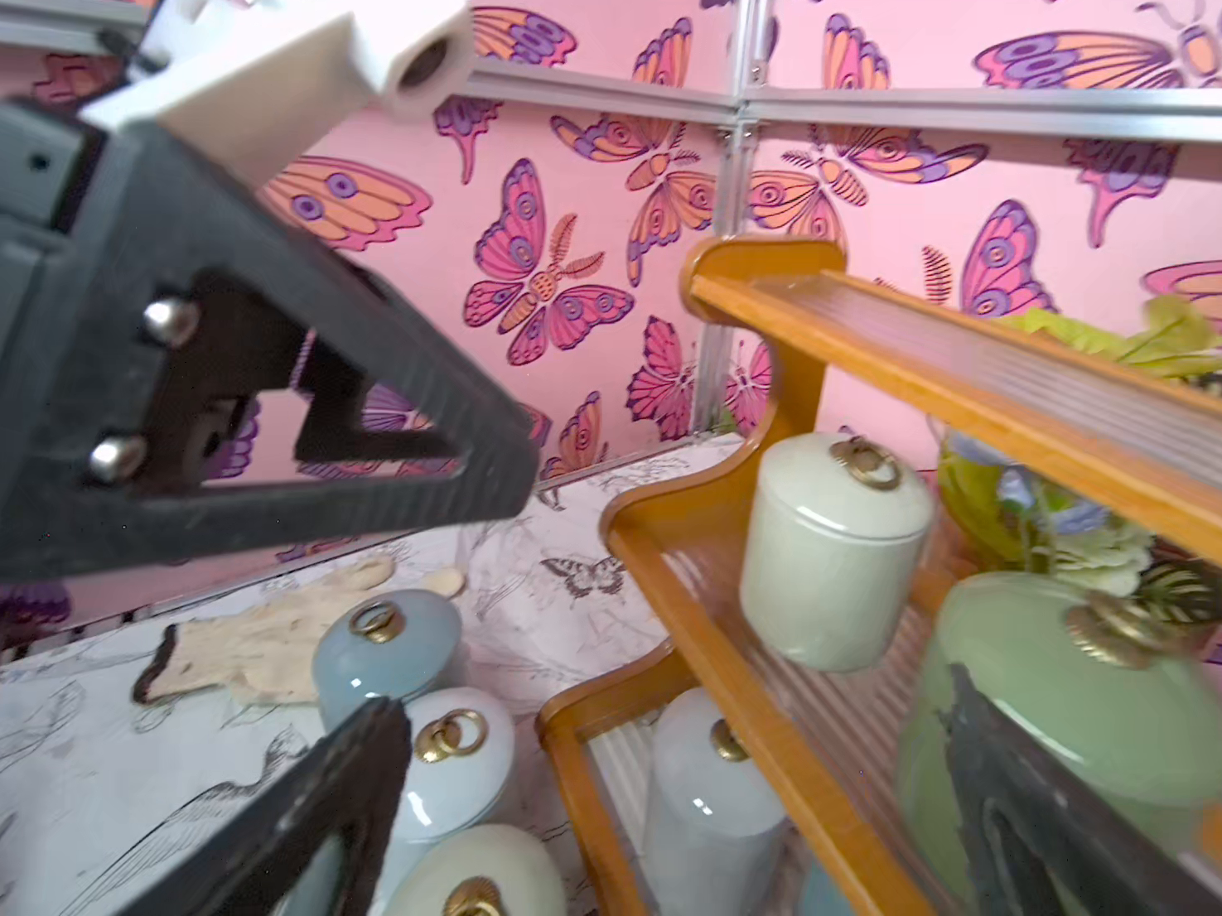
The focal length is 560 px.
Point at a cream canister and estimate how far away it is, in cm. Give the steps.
Location: (843, 507)
Opposite edges: (748, 537), (915, 566)
Size in the image = sqrt((915 - 748)^2 + (566 - 537)^2) = 169 px
True size: about 6.9 cm
Depth = focal length * true size / size in the image = 560 * 6.9 / 169 = 22.9 cm
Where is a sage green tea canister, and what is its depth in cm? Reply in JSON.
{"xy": [1069, 655], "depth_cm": 15.9}
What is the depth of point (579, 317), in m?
0.676
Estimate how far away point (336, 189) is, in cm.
48.1
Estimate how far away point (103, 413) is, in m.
0.079
